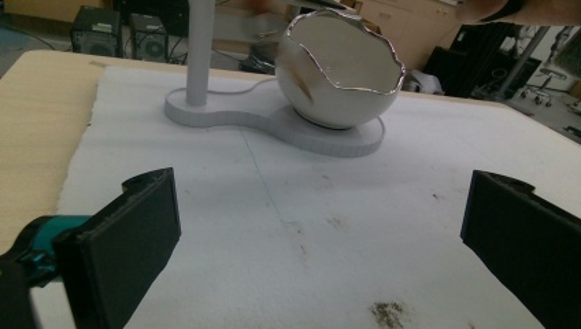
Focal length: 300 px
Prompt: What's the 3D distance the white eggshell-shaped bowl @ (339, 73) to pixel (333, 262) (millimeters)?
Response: 250 millimeters

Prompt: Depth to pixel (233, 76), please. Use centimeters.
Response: 44.8 centimeters

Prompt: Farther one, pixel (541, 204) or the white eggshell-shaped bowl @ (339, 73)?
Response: The white eggshell-shaped bowl @ (339, 73)

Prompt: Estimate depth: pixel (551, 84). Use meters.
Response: 4.227 meters

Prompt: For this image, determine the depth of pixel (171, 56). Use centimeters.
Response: 185.9 centimeters

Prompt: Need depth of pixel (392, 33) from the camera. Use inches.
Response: 116.8 inches

